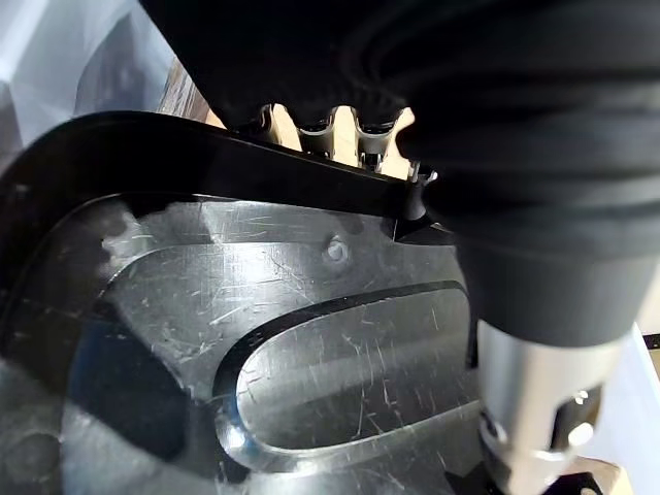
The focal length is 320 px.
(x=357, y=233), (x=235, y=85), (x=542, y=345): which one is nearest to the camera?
(x=542, y=345)

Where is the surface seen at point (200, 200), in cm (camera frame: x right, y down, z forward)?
(-5.6, -2.7, 13.2)

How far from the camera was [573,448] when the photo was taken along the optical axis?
0.071 meters

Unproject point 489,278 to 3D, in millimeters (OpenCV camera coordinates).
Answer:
(28, 2, 60)

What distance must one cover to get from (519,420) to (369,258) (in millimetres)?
104

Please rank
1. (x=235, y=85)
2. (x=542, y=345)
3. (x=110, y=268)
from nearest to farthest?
1. (x=542, y=345)
2. (x=235, y=85)
3. (x=110, y=268)

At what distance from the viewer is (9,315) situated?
10.2 centimetres

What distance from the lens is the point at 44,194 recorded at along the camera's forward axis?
10.6cm

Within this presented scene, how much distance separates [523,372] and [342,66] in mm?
72

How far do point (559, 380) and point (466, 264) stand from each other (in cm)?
2.8

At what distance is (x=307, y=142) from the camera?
13.9 centimetres

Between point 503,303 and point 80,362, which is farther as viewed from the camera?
point 80,362

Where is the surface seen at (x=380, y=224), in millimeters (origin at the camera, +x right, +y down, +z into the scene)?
(23, -23, 175)

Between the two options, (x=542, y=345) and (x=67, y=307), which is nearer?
(x=542, y=345)

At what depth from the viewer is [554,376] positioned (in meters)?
0.062

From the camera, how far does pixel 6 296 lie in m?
0.102

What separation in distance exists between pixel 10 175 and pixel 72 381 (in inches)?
2.53

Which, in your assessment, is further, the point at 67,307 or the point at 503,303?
the point at 67,307

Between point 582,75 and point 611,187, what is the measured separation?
0.016m

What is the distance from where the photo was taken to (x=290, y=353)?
127 mm

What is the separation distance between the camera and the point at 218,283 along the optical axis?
0.409 feet

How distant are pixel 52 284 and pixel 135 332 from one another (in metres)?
0.031

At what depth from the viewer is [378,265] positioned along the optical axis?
0.546 ft
